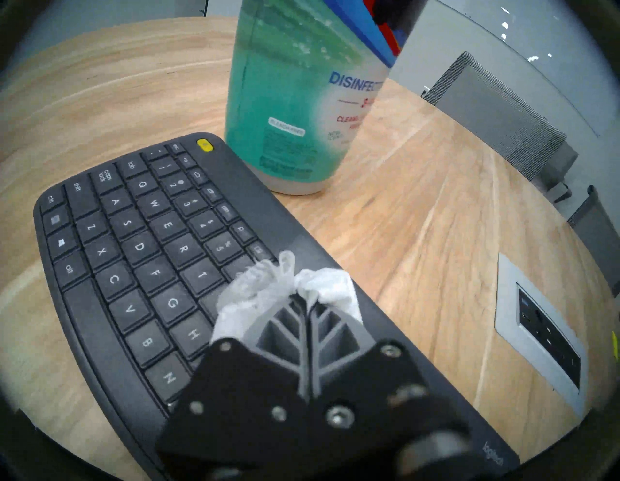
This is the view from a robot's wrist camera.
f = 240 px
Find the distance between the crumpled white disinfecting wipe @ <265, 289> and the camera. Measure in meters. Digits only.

0.116

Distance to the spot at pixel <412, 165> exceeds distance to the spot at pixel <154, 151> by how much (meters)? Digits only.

0.158

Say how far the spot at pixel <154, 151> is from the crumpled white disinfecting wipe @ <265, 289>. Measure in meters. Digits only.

0.122

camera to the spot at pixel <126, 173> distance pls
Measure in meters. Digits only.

0.131

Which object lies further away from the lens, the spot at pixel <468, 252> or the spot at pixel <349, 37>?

spot at pixel <468, 252>

